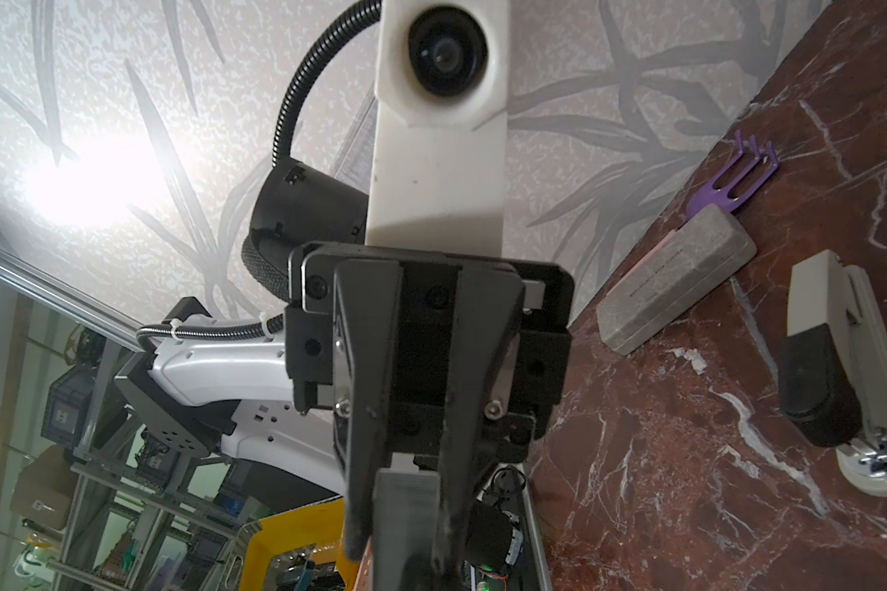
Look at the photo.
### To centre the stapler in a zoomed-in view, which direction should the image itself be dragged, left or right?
Left.

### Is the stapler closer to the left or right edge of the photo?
Right.

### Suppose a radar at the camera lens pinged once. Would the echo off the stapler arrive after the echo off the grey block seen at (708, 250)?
No.

